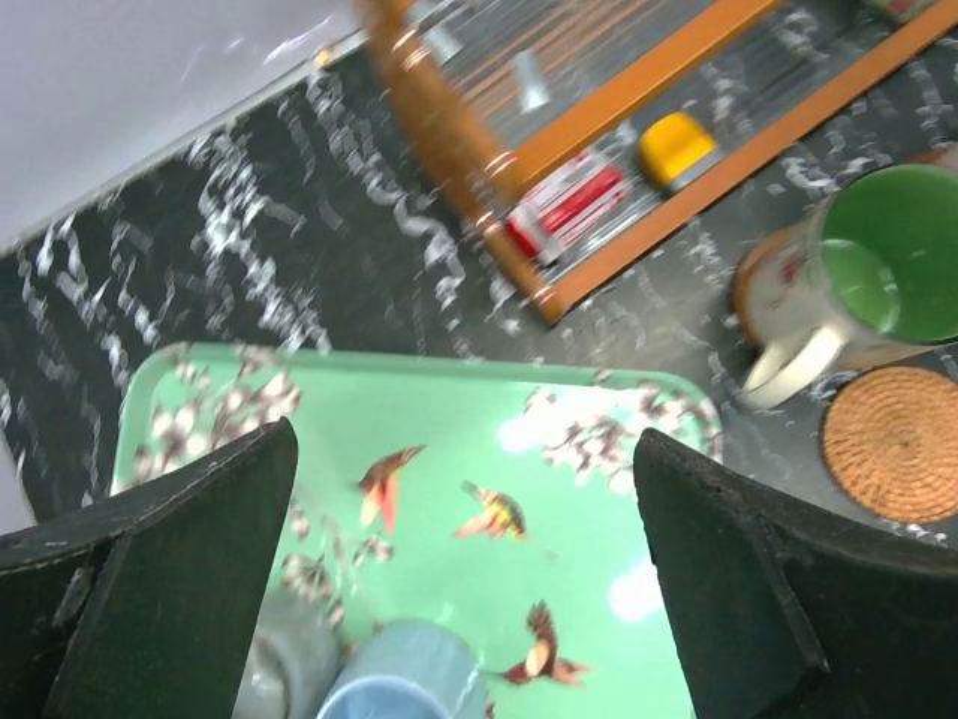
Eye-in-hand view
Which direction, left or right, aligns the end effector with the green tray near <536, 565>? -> Right.
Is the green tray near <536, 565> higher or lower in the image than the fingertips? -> Lower.
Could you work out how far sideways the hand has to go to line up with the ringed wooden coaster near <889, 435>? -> Right: 11.5 inches.
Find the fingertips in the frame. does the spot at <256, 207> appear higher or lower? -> Higher.
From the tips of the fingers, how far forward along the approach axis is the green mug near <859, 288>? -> 8.7 inches.
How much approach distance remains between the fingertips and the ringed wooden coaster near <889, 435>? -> 5.6 inches.
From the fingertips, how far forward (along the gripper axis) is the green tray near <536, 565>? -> 3.1 inches.
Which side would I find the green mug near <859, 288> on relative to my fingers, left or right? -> Right.
